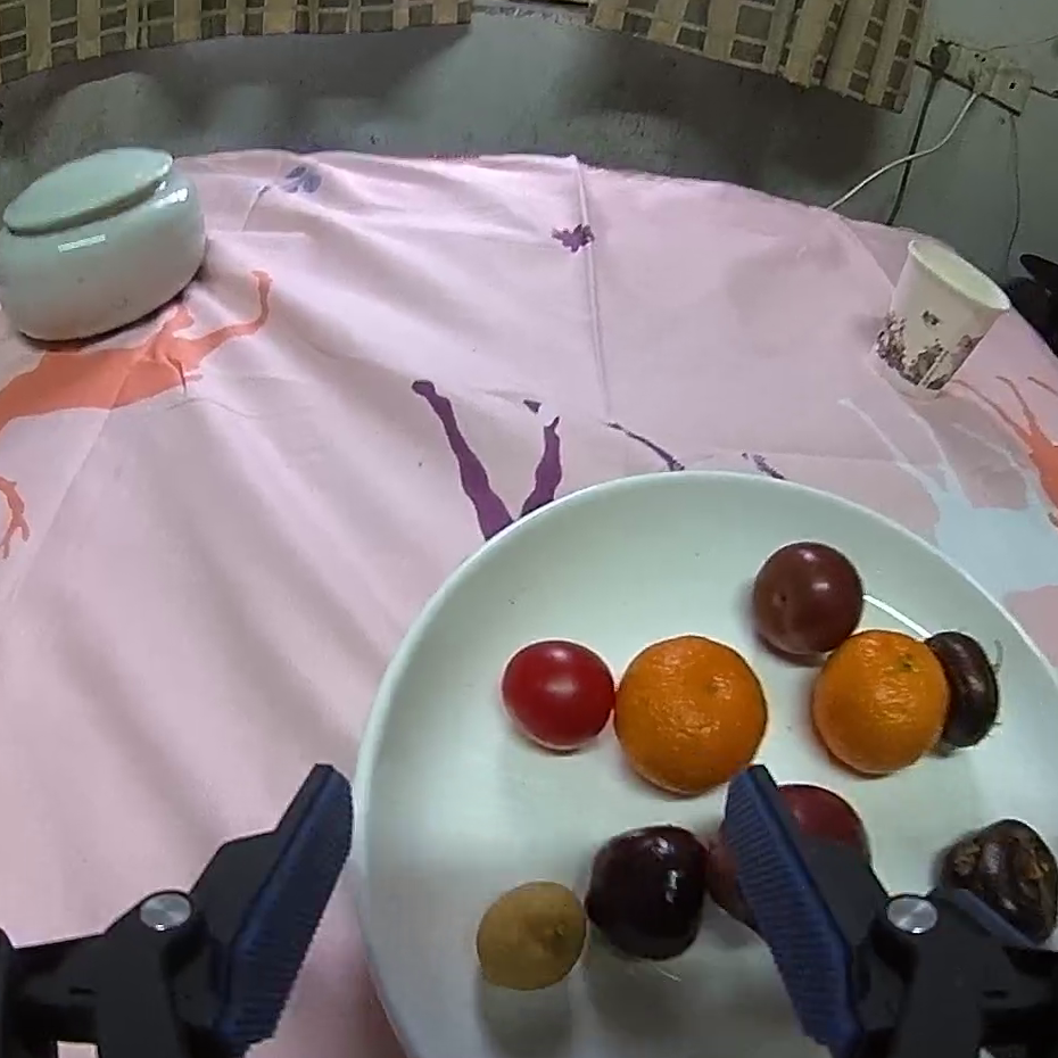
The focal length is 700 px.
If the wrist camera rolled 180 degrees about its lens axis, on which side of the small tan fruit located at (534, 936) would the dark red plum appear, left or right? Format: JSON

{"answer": "left"}

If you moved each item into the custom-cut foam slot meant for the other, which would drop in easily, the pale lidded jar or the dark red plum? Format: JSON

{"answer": "the dark red plum"}

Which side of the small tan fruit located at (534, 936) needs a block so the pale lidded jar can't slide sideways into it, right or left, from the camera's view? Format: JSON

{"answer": "left"}

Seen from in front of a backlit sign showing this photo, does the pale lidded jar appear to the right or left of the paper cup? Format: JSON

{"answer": "left"}

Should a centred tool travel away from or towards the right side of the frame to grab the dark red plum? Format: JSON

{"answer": "towards"}

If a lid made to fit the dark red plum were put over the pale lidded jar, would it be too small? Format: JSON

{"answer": "yes"}

